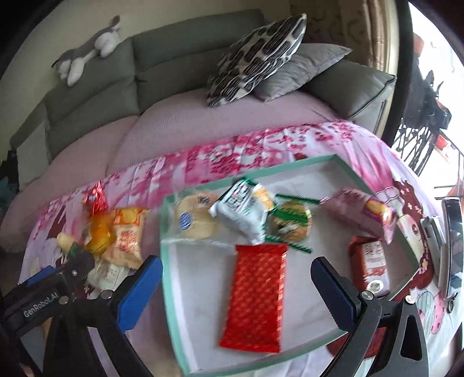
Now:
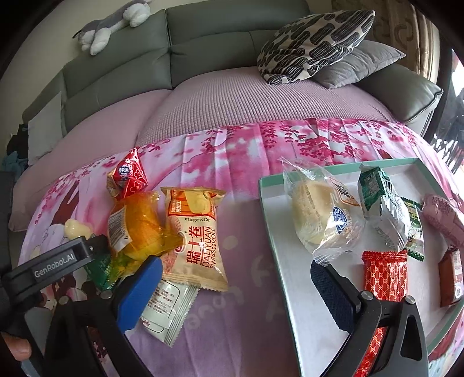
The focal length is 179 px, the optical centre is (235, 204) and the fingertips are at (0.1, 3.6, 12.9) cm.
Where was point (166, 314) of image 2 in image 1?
[113, 284]
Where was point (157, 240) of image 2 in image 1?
[105, 239]
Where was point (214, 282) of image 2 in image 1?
[135, 263]
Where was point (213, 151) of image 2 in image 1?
[151, 177]
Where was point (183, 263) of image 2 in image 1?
[119, 252]
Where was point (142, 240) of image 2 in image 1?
[98, 239]
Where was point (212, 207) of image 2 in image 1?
[137, 218]
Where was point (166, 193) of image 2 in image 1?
[114, 211]
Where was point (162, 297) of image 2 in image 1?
[110, 273]
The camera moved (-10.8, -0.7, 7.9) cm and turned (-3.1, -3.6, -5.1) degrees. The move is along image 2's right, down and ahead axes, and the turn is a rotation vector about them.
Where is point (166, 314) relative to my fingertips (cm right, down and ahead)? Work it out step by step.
In image 1: (113, 284)
Lens distortion: too large to triangulate
Estimated depth ≈ 12.0 cm
Right of the camera ≈ -5.7 cm
Down from the camera ≈ 9.1 cm
Offset = (right, down, depth) - fingertips = (-5.7, 9.1, 12.0) - (0.1, 3.6, 12.9) = (-5.8, 5.5, -0.9) cm
Between the fingers? no
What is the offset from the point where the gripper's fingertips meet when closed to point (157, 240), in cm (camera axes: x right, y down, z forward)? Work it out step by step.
In image 1: (105, 239)
Lens distortion: too large to triangulate
Estimated depth ≈ 12.8 cm
Right of the camera ≈ -6.1 cm
Down from the camera ≈ 2.8 cm
Offset = (right, down, depth) - fingertips = (-6.1, 2.8, 12.8) - (0.1, 3.6, 12.9) = (-6.2, -0.8, -0.1) cm
Between the fingers? no
